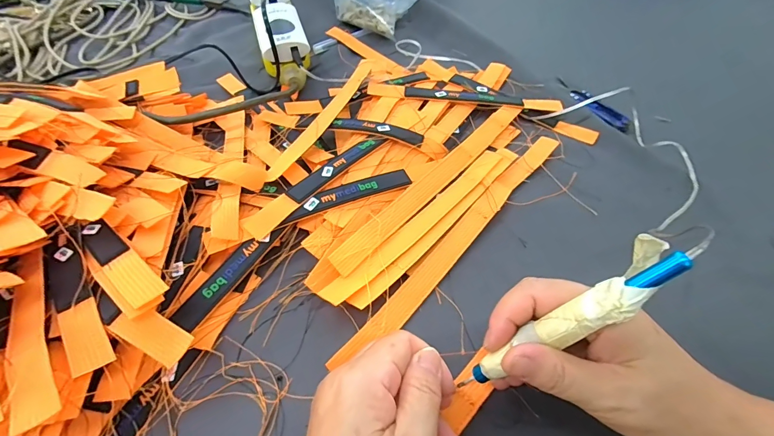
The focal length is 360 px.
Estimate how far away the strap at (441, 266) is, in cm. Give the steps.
Edges: (542, 137), (337, 367)
Real size across the view ≈ 26.2 cm
Apparent size = √((542 − 337)² + (367 − 137)²) = 308 px
Depth = focal length × real size ÷ apparent size = 360 × 26.2 ÷ 308 = 30.6 cm
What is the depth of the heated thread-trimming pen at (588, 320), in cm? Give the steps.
Edges: (460, 387), (654, 236)
Real size across the view ≈ 12.9 cm
Apparent size = √((654 − 460)² + (387 − 236)²) = 246 px
Depth = focal length × real size ÷ apparent size = 360 × 12.9 ÷ 246 = 18.9 cm
